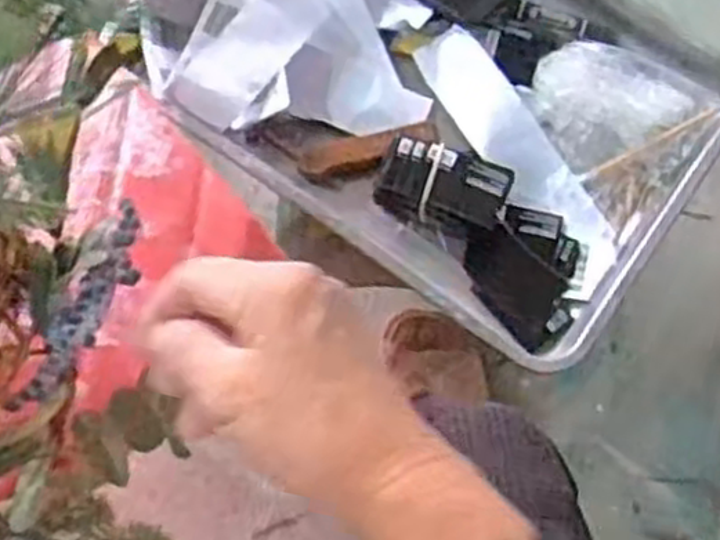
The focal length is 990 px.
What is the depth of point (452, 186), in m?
0.804
